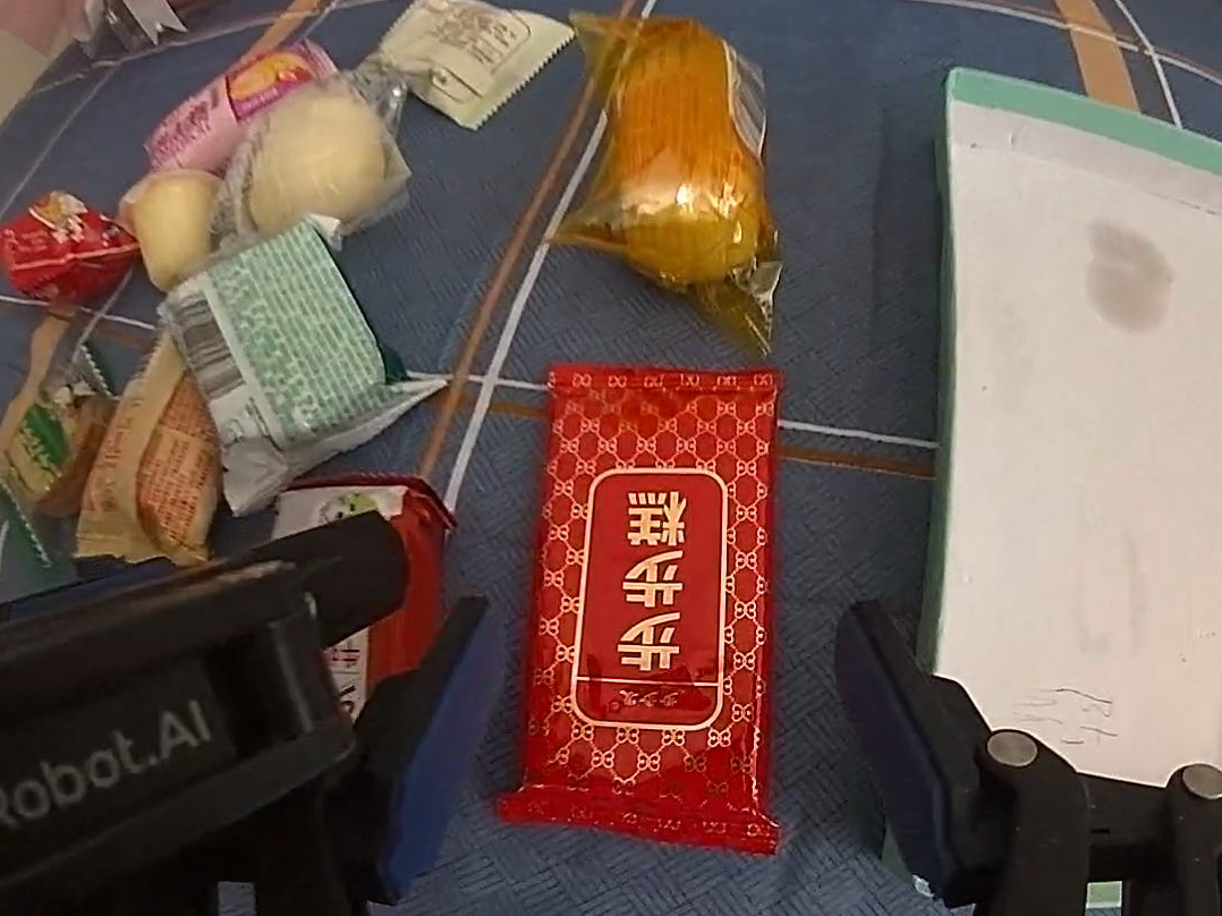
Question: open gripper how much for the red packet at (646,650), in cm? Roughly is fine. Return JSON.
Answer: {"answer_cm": 5}

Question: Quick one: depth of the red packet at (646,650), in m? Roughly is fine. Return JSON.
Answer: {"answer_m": 0.15}

